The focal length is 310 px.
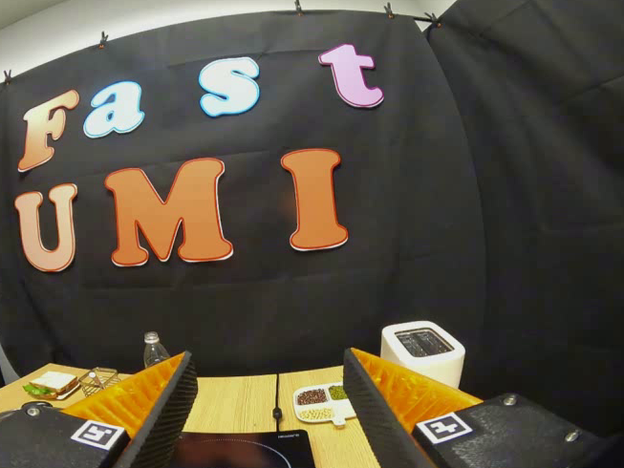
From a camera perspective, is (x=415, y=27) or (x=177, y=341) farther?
(x=415, y=27)

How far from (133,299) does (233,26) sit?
1161mm

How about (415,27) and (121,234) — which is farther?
(415,27)

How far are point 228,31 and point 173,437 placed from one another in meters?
1.239

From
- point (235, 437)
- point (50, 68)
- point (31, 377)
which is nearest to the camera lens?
point (235, 437)

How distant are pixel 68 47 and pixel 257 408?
5.736ft

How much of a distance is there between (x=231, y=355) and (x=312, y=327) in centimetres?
27.4

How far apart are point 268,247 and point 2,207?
3.434 feet

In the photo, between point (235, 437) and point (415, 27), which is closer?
point (235, 437)

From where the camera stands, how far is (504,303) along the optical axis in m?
0.845

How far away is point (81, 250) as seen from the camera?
768 mm

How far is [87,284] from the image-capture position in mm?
778

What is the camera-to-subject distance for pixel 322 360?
2.982ft

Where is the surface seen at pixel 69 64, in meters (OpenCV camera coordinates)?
(-0.945, -0.789, 0.745)

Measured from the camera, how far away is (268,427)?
52.0 centimetres

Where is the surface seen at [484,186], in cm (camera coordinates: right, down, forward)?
(61.1, -17.6, 93.1)

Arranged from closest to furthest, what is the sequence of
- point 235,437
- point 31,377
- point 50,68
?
point 235,437 → point 31,377 → point 50,68

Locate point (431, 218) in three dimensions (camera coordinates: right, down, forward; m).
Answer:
(0.391, -0.054, 0.941)

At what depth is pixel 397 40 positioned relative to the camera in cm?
94.5

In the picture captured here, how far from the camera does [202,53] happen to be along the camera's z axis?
0.839 m

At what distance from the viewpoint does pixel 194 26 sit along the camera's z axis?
84.2 cm

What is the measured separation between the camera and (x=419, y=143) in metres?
0.940
